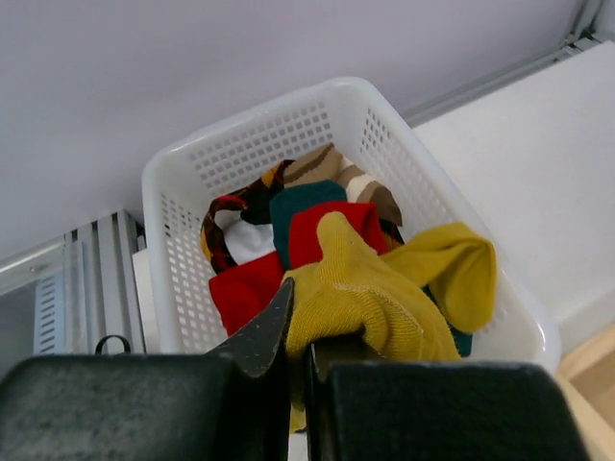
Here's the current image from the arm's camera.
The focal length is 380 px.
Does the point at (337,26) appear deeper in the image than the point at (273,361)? yes
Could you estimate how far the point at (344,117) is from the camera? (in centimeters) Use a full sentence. From where the picture was taken, the point at (344,117) is about 42.8 cm away.
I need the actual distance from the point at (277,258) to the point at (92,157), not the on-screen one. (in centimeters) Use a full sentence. Going straight from the point at (277,258) to the point at (92,157) covers 26.3 cm.
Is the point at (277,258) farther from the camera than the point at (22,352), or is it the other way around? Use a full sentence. From the camera's viewpoint, the farther of the point at (277,258) and the point at (22,352) is the point at (22,352).
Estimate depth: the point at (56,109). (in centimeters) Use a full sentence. The image puts the point at (56,109) at a depth of 38.6 cm.
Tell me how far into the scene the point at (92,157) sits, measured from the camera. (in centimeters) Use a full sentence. The range from the camera to the point at (92,157) is 44.1 cm.
